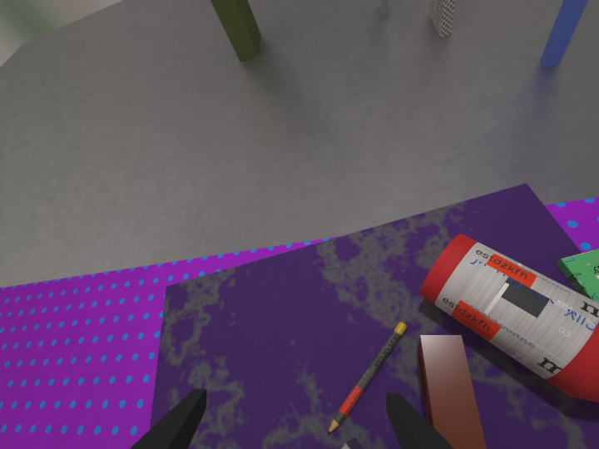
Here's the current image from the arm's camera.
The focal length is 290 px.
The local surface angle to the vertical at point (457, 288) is 51 degrees.
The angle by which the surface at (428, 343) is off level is 0 degrees.
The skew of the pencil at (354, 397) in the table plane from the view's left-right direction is 48 degrees.
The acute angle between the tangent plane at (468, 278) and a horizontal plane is 19 degrees.
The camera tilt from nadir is 36 degrees.
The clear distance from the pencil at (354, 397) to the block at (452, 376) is 17mm.
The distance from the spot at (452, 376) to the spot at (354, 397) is 99mm.
